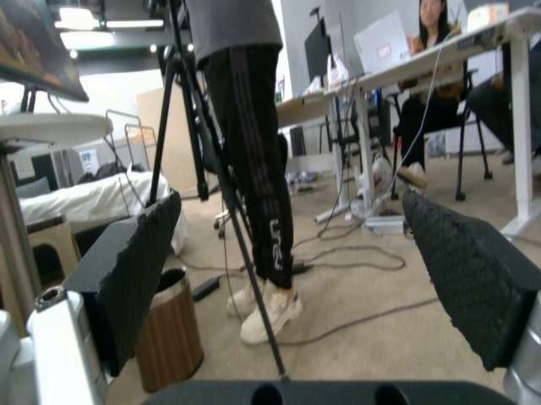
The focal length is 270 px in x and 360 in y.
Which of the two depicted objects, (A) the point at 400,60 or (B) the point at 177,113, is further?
(B) the point at 177,113

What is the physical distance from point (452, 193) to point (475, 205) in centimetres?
29.4

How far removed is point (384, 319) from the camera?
93.7cm

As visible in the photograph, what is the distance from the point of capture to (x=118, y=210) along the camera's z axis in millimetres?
1927

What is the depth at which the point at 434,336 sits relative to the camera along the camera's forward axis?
0.823m

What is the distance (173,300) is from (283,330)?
40.0 centimetres

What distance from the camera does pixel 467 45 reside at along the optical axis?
128.3cm

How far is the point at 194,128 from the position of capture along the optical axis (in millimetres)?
1004

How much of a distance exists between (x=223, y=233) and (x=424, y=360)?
5.508 feet

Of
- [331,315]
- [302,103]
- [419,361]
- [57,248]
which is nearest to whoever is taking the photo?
[419,361]

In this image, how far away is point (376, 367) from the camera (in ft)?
2.531

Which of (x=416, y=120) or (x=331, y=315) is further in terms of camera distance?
(x=416, y=120)

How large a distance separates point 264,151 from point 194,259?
1.157 m

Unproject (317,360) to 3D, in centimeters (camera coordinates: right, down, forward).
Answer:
(14.6, 37.1, 84.4)

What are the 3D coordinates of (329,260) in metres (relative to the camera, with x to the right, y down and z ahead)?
(0.308, 0.232, 1.427)

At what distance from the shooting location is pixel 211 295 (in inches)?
54.91

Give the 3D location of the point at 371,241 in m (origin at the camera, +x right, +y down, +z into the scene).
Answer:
(0.557, 0.169, 1.510)

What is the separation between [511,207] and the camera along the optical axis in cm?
143.9

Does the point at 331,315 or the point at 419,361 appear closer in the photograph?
the point at 419,361

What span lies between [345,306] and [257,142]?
0.575 m

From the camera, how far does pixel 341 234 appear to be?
1674 mm

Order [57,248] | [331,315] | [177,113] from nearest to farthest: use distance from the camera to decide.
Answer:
[331,315] < [57,248] < [177,113]

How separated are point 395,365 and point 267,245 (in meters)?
0.488
